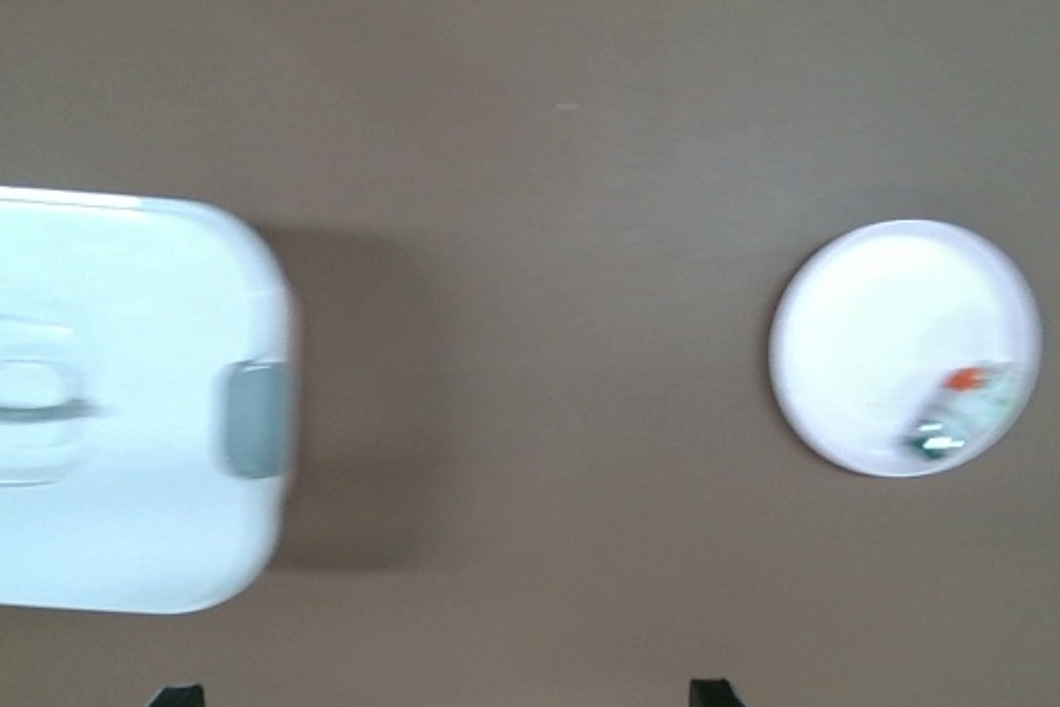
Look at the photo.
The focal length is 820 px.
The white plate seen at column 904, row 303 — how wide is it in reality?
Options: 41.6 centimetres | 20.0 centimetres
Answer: 20.0 centimetres
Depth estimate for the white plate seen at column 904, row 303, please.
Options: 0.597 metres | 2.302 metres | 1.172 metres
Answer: 0.597 metres
